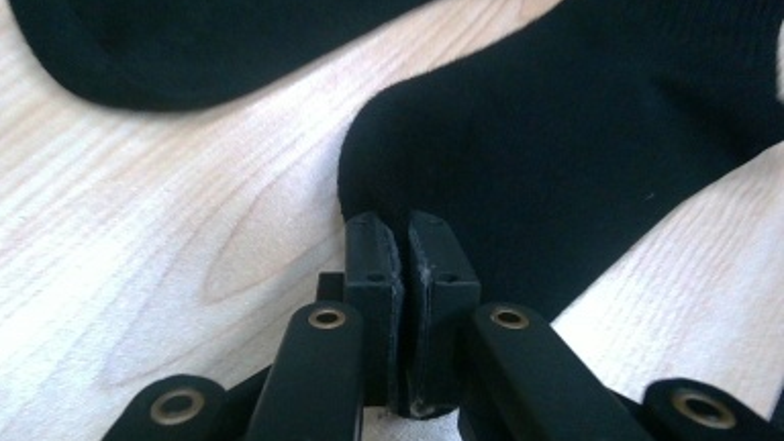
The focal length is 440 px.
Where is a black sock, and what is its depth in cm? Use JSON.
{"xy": [554, 137], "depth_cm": 13.1}
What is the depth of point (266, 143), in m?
0.130
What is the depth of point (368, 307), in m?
0.077
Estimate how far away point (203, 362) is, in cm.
10.4
